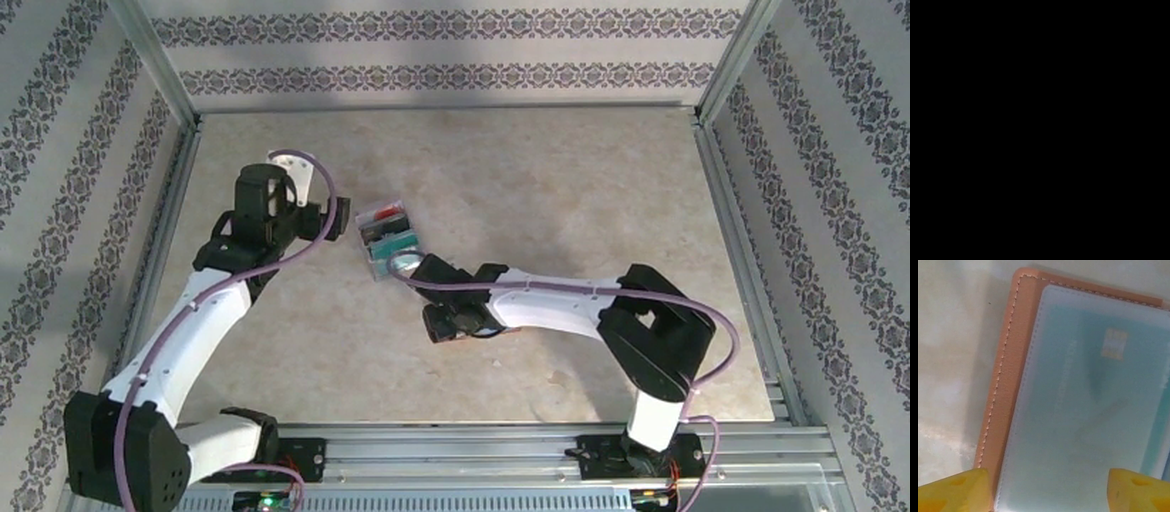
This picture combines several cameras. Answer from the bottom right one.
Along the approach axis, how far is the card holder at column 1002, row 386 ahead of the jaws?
about 0.027 m

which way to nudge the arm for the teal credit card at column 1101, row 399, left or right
right

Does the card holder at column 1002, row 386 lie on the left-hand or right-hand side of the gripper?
left

